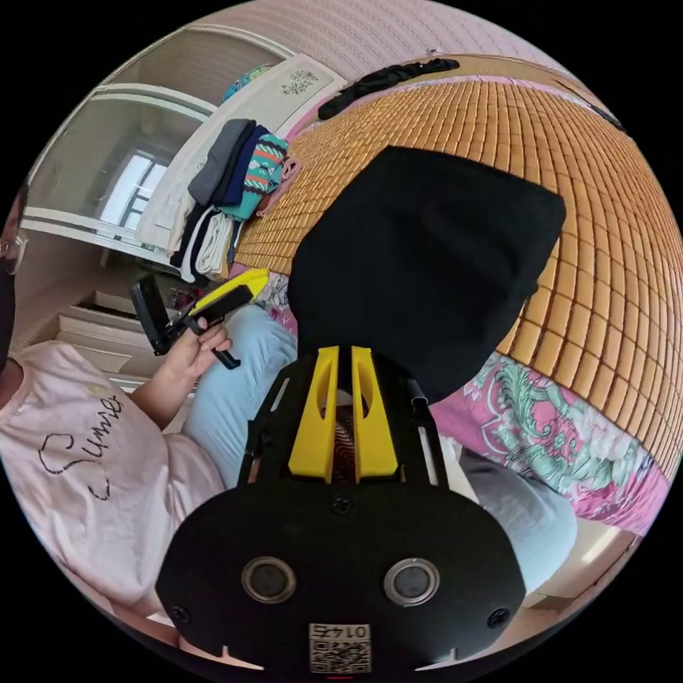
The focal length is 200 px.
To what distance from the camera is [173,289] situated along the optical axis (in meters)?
3.114

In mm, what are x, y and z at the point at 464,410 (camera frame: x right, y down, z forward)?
(135, 69, 194)

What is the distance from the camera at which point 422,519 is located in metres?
0.039

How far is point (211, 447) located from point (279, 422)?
1.214ft

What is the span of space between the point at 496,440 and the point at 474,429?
29 mm

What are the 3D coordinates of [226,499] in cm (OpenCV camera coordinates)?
(-3.4, 4.4, 4.2)

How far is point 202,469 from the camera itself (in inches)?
9.58

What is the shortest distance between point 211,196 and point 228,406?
2.413 ft

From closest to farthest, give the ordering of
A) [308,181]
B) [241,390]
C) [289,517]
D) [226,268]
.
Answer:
[289,517]
[241,390]
[308,181]
[226,268]

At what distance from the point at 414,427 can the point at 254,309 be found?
21.55 inches

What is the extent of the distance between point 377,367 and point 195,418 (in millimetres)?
432

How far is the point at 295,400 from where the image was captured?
0.269 ft

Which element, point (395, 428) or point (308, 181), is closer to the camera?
point (395, 428)

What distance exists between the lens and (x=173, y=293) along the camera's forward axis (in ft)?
10.101

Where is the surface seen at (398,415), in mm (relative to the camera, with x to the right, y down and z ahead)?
(21, 27, 75)

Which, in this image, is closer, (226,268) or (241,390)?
(241,390)

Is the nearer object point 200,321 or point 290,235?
point 200,321

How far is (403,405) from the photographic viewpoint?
7.9 cm

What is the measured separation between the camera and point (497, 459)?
6.66 inches

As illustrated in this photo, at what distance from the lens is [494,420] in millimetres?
167

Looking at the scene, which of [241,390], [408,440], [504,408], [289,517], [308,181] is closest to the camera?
[289,517]

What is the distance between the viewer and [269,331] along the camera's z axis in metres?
0.500

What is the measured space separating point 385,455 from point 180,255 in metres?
0.977
